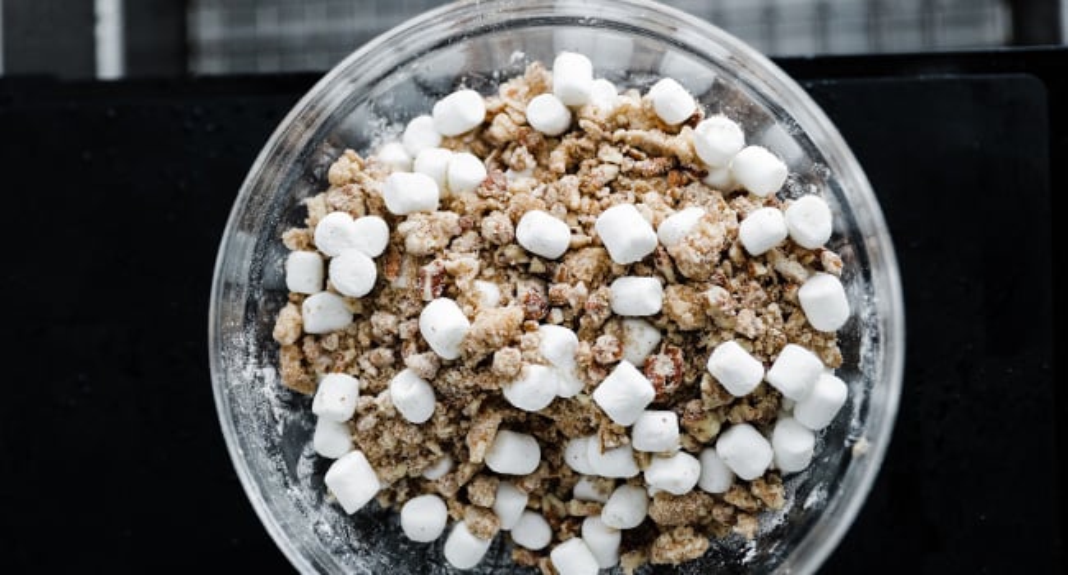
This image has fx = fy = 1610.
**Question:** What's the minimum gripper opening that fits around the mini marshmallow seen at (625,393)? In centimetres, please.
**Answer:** 1.3

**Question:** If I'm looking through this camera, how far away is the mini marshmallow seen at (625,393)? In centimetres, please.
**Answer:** 38.2

